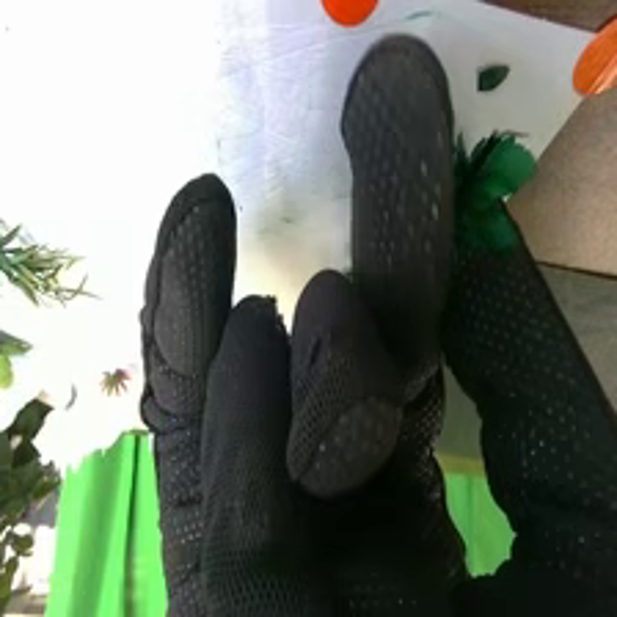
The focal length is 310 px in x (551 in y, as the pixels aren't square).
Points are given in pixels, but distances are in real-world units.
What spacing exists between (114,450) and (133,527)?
18.7 cm

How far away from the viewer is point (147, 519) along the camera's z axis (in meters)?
1.21

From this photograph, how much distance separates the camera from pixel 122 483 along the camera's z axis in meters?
1.21

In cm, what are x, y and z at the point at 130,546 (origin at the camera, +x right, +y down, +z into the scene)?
(-69.4, 51.9, 118.5)

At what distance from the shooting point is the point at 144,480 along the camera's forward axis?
4.054 ft

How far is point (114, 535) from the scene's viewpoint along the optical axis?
1.18 m

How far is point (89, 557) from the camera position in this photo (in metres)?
1.14

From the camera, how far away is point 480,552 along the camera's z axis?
1.25 meters

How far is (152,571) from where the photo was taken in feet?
3.83

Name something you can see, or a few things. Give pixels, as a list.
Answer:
- green sprig [499,172]

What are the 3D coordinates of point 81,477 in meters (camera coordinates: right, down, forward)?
(-0.871, 0.365, 1.166)

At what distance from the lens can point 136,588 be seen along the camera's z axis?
1.15 metres
